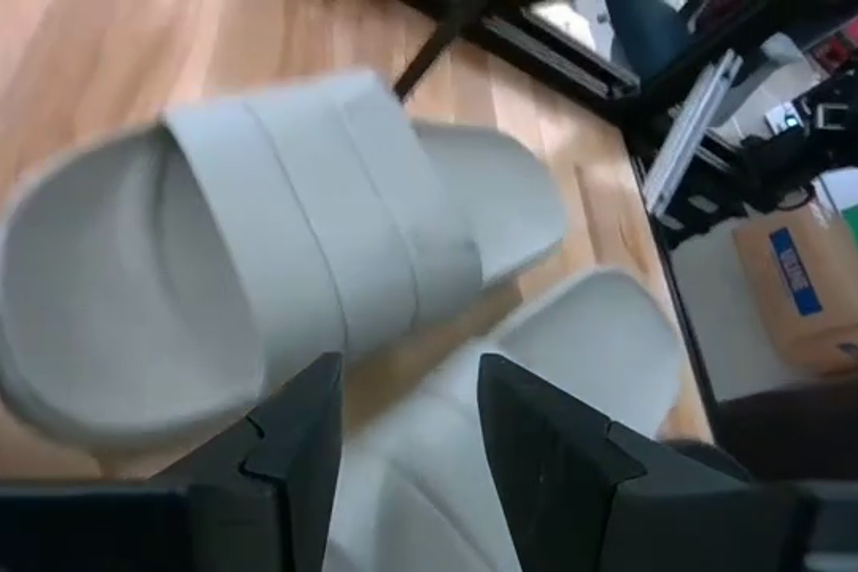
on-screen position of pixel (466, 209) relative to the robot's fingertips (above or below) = Above
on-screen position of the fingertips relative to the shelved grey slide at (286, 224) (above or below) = Below
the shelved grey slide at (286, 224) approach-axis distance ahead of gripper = 3.6 cm
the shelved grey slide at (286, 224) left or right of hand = Left
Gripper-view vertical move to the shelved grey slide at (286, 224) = Up
